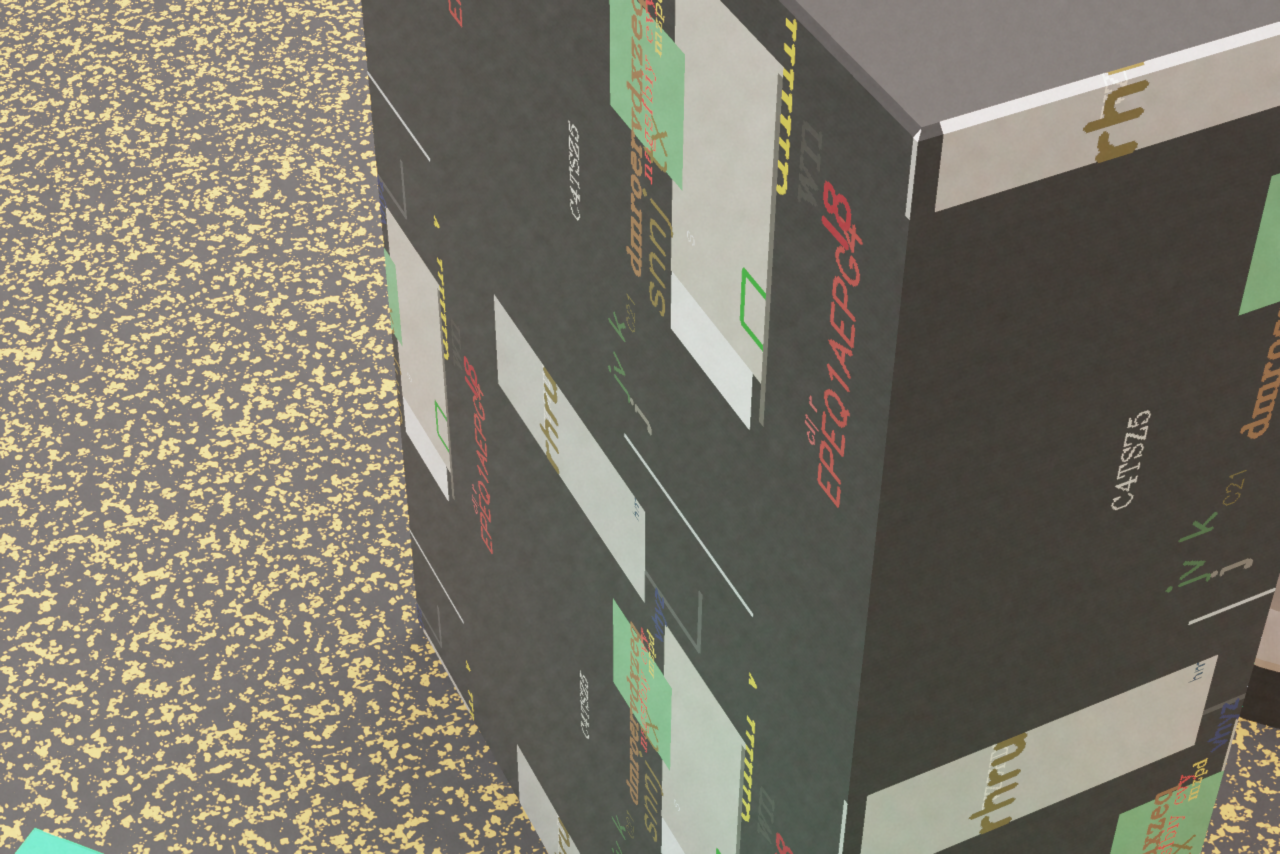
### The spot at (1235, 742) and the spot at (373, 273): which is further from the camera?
The spot at (373, 273).

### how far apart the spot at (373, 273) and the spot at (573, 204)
24.2 cm.

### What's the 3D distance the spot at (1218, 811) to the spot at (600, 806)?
12.2 cm.

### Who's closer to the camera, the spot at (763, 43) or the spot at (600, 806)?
The spot at (763, 43).

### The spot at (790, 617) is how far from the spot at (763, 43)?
7.1 cm.

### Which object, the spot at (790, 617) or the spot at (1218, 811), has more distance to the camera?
The spot at (1218, 811).

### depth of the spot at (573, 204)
28.6 cm.

